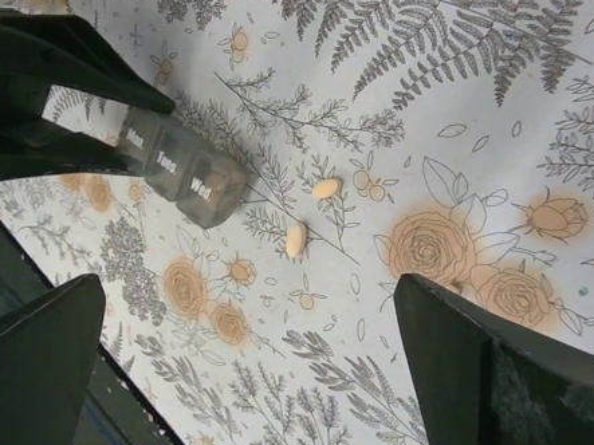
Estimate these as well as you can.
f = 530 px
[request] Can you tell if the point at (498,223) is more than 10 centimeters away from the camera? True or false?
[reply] true
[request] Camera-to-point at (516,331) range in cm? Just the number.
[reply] 10.3
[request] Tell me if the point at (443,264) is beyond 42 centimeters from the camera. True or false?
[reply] false
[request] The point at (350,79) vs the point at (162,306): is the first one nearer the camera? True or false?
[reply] true
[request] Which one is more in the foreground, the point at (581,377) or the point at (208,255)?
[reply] point at (581,377)
